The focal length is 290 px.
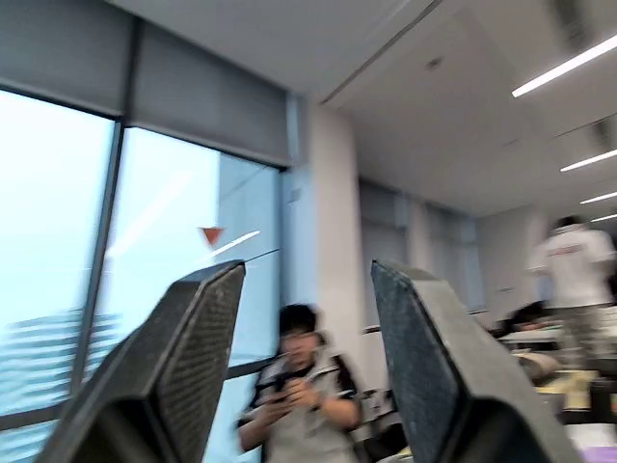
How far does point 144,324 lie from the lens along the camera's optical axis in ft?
0.21

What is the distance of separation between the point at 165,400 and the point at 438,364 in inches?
2.06

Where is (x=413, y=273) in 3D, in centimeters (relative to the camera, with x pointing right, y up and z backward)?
(2.7, -0.6, -7.6)

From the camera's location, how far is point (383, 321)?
88 mm

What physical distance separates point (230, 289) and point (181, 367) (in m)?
0.03

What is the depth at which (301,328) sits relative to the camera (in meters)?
1.06

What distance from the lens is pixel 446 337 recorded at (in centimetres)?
5.9

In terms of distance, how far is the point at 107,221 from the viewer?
1453 mm

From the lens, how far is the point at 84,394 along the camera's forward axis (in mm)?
52

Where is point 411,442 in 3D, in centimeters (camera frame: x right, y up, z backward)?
(2.5, -4.7, -7.1)

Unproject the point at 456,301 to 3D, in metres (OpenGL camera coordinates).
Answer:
(0.034, -0.012, -0.067)

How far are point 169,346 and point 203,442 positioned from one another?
0.099 feet

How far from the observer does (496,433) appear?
0.05m

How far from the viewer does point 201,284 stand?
0.236 feet

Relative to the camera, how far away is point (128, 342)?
0.199ft
